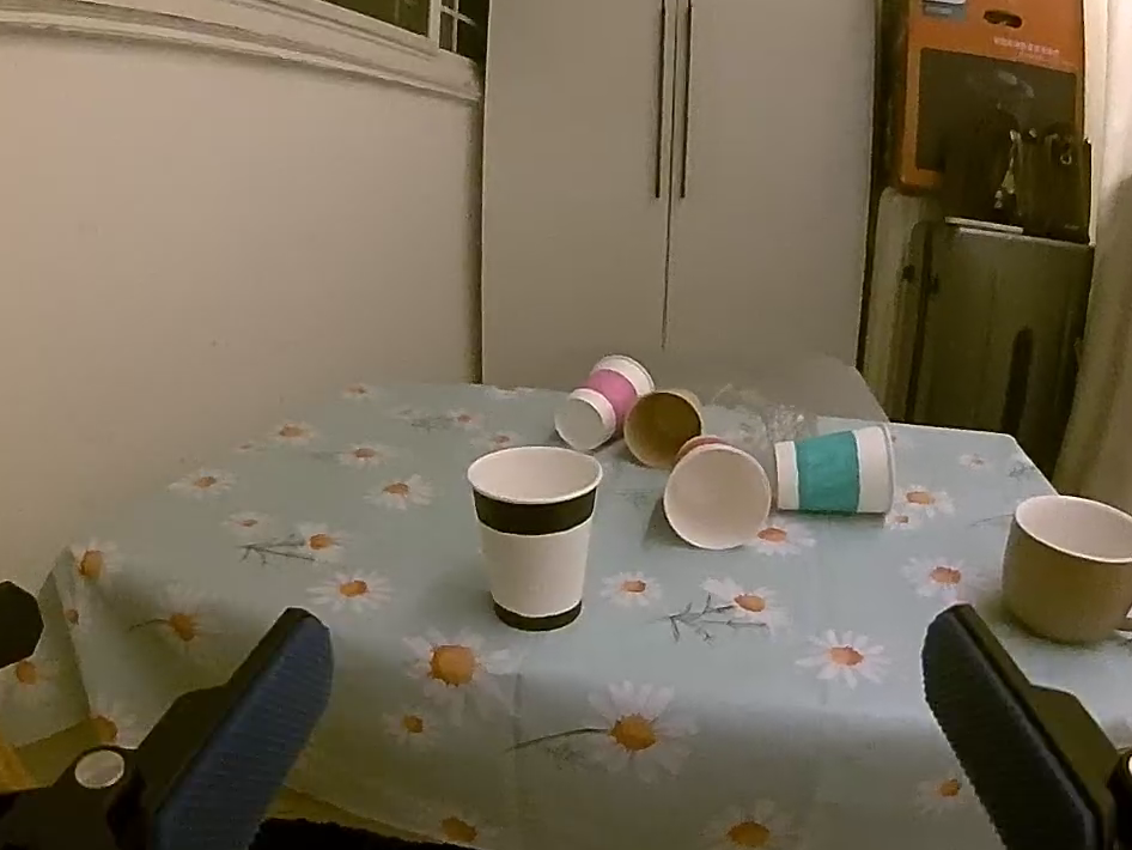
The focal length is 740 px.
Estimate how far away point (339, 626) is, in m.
0.402
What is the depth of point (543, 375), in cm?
200.5
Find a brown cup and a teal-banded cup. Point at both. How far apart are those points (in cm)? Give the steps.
Brown cup: pixel (1047, 551), depth ≈ 37.3 cm
Teal-banded cup: pixel (841, 475), depth ≈ 54.1 cm
Gap in the image plane ≈ 8.8 cm
Depth gap = 54.1 - 37.3 = 16.8 cm
Total distance = √(gap in the image plane² + depth gap²) = √(8.8² + 16.8²) = 19.0 cm
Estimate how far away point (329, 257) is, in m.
1.296
